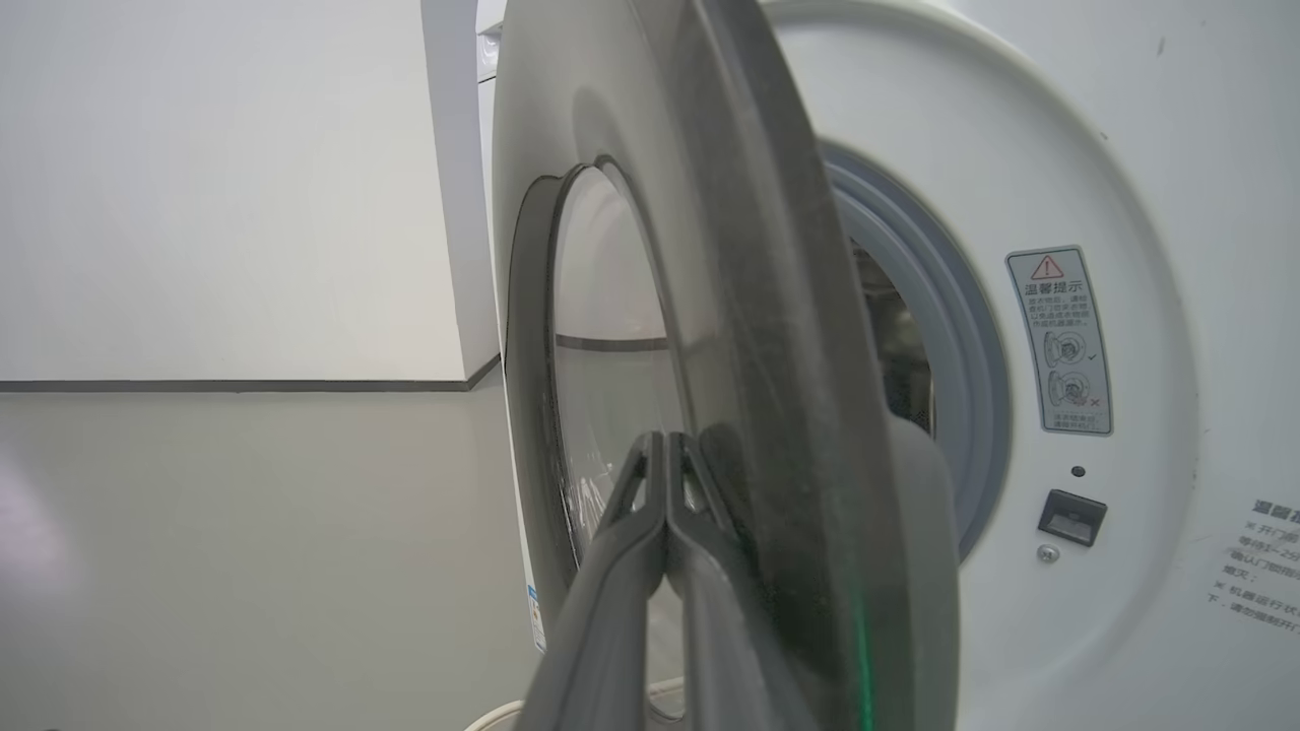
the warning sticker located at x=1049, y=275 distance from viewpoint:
19 centimetres
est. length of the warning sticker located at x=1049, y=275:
7 centimetres
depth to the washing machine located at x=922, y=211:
21 centimetres
